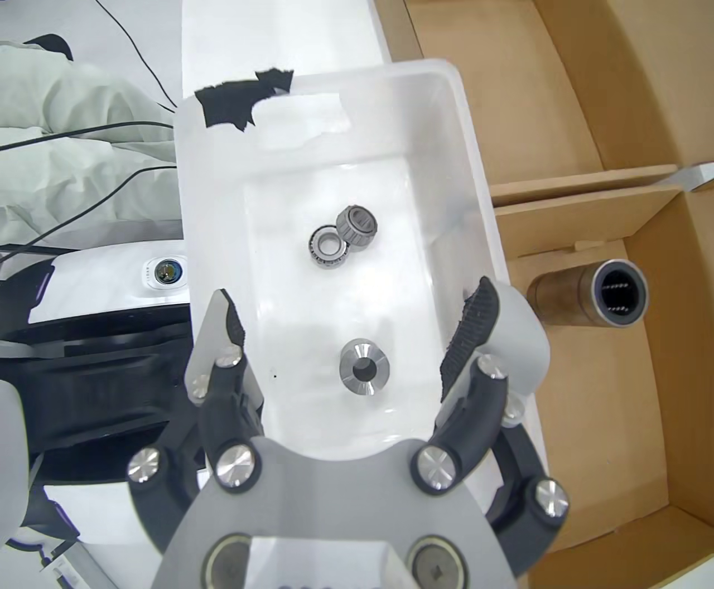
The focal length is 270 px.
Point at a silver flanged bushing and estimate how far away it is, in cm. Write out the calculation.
Position in the image: (328, 248)
Edges: (315, 231), (340, 264)
Span in the image = sqrt((340 - 315)^2 + (264 - 231)^2) = 41 px
Real span: about 3.8 cm
Depth = focal length * real span / span in the image = 270 * 3.8 / 41 = 25.0 cm
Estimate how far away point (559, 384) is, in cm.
23.7
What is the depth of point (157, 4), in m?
0.957
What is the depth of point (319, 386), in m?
0.242
